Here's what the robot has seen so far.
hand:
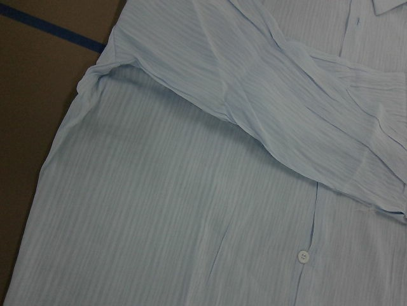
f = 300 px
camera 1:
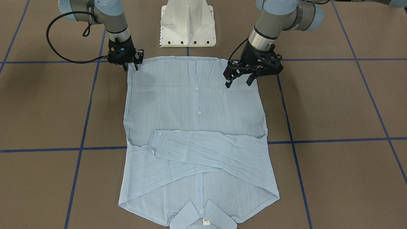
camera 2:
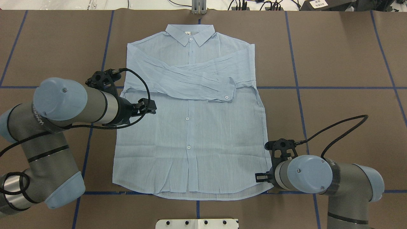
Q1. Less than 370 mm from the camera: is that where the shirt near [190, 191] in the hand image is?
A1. Yes

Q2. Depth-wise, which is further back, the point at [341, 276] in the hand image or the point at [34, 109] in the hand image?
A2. The point at [341, 276] in the hand image

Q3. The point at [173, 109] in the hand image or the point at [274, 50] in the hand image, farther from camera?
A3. The point at [274, 50] in the hand image

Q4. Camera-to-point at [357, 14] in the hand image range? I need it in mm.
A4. 382 mm

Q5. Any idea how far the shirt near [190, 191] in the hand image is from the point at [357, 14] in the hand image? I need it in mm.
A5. 319 mm

